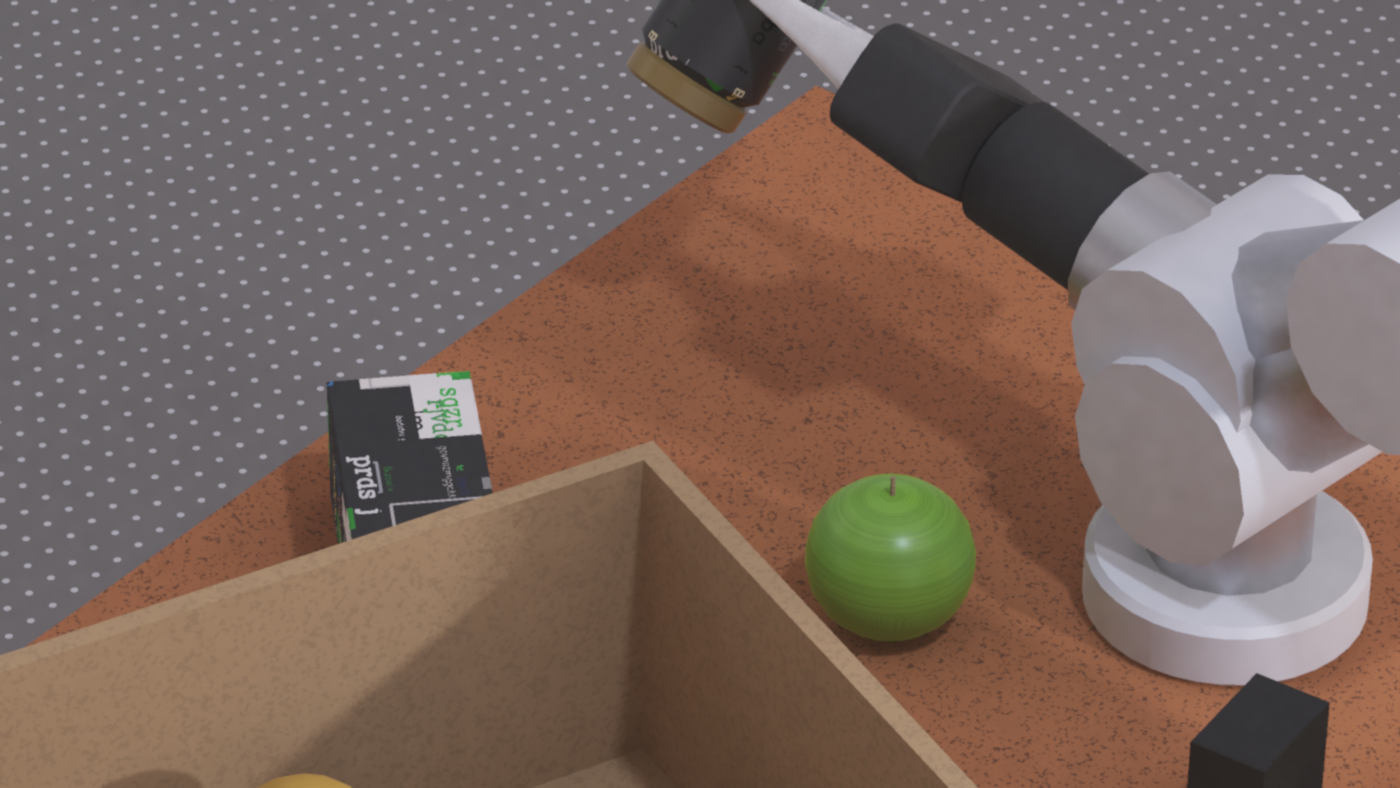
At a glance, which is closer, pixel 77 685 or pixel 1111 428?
pixel 77 685

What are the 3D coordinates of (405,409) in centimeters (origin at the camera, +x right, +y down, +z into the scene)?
(-14.1, 0.7, 295.9)

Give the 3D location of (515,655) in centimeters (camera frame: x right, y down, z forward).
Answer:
(-8.3, 11.8, 278.5)

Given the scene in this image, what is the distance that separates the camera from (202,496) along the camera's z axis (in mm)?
4176

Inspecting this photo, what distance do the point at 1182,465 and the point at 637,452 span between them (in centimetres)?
26.4

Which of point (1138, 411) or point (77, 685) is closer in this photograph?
point (77, 685)

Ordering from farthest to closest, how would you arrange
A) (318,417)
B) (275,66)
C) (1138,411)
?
(275,66) > (318,417) > (1138,411)

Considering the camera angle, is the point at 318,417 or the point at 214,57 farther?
the point at 214,57

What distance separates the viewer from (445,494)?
9.530 feet

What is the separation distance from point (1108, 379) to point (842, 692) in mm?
285

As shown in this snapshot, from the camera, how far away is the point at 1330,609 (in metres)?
2.898

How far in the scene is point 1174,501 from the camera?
9.389 ft

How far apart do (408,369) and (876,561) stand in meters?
1.446

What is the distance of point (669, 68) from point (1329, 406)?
41.6cm

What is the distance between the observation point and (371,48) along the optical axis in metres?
4.629

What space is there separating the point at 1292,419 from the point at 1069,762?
194 millimetres

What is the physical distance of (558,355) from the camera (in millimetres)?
3116

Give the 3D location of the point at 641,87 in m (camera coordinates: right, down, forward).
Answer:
(-0.044, -0.228, 4.589)

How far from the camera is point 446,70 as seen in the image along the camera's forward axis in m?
4.605

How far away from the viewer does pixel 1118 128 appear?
14.929 feet

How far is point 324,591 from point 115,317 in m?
1.664

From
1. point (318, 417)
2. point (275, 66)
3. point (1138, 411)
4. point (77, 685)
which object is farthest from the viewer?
point (275, 66)

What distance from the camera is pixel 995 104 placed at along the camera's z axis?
290.4 cm
